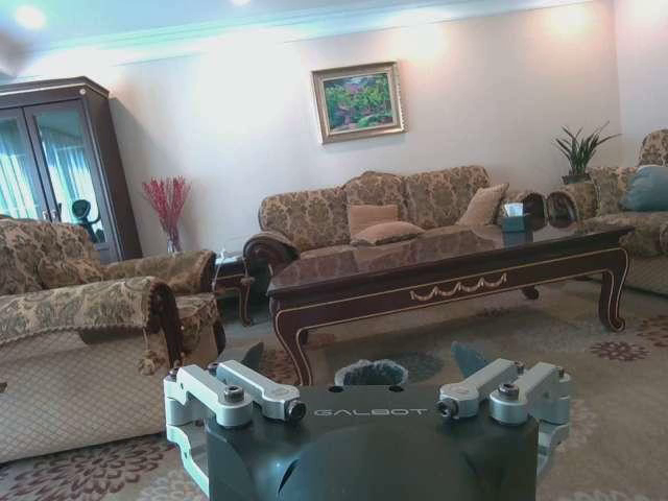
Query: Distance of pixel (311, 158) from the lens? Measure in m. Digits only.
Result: 3.87
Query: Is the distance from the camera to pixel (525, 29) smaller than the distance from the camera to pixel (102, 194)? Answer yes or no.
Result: No
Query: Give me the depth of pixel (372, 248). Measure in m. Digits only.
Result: 2.58
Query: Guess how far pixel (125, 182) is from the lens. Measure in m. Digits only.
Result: 3.71
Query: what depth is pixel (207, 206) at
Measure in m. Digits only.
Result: 3.82
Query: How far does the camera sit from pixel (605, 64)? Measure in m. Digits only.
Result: 4.03
